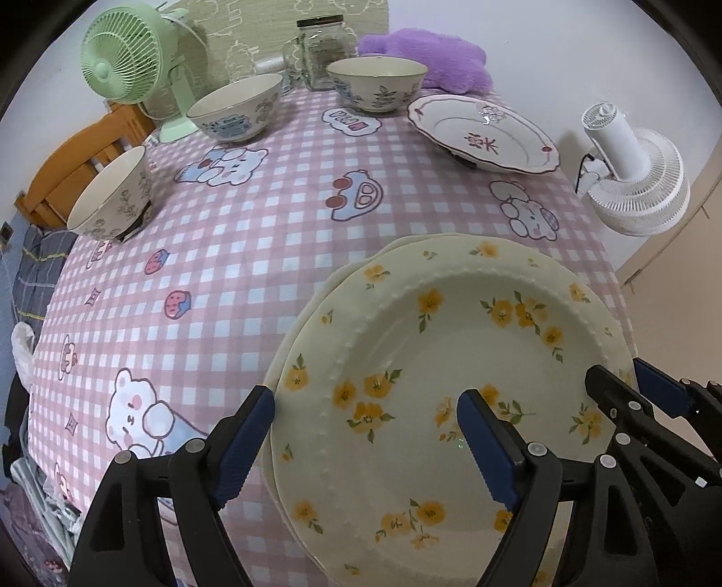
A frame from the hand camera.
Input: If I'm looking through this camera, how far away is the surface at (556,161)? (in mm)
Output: 206 millimeters
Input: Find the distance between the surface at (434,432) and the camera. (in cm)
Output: 13.2 centimeters
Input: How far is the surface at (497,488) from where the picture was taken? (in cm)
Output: 6.3 centimeters
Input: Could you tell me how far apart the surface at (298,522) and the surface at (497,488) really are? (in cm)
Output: 8.4 centimeters
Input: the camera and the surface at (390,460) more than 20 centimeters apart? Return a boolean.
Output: False
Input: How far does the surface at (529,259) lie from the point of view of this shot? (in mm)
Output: 139 millimeters
